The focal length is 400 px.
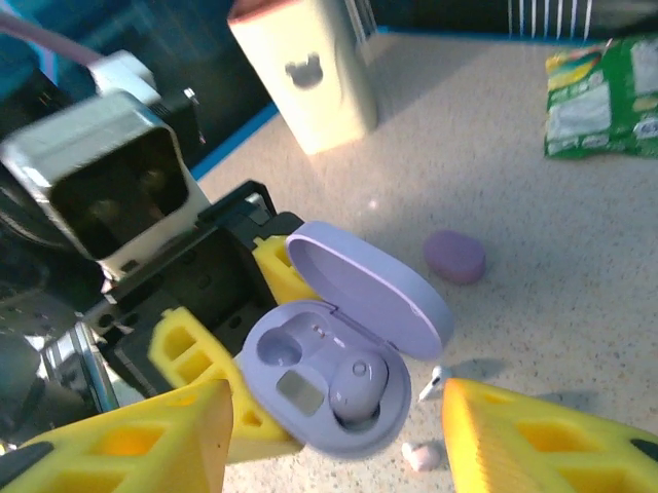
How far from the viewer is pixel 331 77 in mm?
504

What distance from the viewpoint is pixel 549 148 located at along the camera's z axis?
420mm

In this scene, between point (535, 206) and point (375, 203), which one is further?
point (375, 203)

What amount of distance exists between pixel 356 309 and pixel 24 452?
0.093 m

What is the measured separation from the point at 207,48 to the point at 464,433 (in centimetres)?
74.0

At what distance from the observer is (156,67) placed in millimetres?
637

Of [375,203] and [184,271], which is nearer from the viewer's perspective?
[184,271]

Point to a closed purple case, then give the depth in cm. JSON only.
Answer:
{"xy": [455, 257], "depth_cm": 36.3}

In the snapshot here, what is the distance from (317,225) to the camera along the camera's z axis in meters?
0.122

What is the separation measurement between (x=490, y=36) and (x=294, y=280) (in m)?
0.643

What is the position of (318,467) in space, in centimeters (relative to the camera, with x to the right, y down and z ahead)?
(-1.0, 17.4, 32.0)

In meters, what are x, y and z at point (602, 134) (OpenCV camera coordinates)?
(0.269, -0.115, 0.394)

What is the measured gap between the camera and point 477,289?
36.3 cm

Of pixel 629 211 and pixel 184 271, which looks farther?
pixel 629 211

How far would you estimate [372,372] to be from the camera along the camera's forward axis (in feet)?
0.388

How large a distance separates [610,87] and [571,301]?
0.240 m

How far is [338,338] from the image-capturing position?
132 millimetres

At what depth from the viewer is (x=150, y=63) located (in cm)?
62.8
